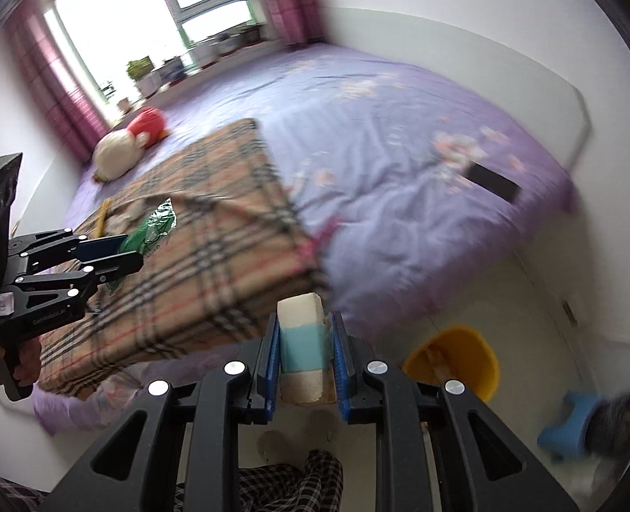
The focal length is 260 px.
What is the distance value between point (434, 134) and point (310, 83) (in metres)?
0.76

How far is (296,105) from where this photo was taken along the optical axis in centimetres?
96.4

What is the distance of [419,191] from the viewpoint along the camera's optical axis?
0.57m

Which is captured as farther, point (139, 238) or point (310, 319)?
point (139, 238)

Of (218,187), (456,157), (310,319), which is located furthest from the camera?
(456,157)

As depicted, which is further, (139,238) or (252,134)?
(252,134)

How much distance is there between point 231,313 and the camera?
0.742 ft

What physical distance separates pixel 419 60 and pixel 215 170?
115.1cm

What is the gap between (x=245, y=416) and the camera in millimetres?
61

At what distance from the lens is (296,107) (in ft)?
3.12

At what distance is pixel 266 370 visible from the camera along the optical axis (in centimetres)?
7.5

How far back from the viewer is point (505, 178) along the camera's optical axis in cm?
52.5

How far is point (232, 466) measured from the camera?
0.04 m

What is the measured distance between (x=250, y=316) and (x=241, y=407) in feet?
0.59

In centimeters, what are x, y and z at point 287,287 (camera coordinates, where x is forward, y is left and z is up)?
(22.5, 2.4, -2.8)

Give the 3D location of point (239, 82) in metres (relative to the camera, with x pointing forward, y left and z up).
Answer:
(1.335, 0.485, 1.137)

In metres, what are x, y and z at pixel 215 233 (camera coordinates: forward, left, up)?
(0.275, 0.114, 0.026)

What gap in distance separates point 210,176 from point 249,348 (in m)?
0.33

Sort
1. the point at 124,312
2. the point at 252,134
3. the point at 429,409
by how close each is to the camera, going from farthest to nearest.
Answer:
the point at 252,134
the point at 124,312
the point at 429,409

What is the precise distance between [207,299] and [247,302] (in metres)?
0.04

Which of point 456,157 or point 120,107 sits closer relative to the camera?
point 456,157

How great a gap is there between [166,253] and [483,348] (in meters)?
0.63

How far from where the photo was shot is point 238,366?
0.07 metres
